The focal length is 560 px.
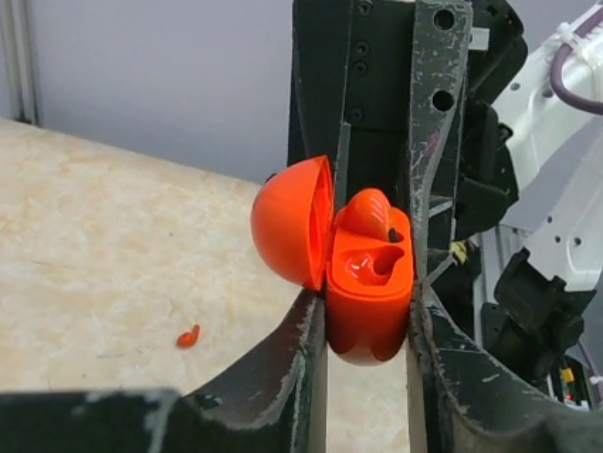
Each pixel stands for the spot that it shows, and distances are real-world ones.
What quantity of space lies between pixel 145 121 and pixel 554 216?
2.129 feet

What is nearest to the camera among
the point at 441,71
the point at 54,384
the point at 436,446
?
the point at 436,446

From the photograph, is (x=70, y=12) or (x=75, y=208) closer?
(x=75, y=208)

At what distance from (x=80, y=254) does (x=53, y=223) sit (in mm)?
68

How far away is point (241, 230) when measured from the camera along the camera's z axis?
74.7cm

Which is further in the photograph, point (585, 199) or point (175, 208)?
point (175, 208)

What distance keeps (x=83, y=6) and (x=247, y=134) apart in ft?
0.95

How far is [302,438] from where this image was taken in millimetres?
82

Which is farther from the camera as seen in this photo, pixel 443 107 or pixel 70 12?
pixel 70 12

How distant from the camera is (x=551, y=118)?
0.35m

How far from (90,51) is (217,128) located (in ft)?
0.71

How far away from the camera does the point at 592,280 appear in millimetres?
489

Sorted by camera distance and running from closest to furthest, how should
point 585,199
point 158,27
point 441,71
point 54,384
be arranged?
1. point 441,71
2. point 585,199
3. point 54,384
4. point 158,27

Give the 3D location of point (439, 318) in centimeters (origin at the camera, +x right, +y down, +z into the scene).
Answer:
(2.8, 1.9, 11.2)

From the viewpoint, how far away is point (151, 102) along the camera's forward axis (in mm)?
886

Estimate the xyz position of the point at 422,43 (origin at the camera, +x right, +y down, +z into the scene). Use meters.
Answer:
(0.044, -0.066, 0.197)

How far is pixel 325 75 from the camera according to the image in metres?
0.20

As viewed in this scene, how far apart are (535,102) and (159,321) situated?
1.401 ft

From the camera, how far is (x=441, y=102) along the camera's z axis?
0.636 ft

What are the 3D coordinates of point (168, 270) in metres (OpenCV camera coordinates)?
(-0.152, 0.051, 0.661)

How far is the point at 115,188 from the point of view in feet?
2.57

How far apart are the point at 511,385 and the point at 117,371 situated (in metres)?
0.51

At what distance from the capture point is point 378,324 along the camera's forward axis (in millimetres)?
121
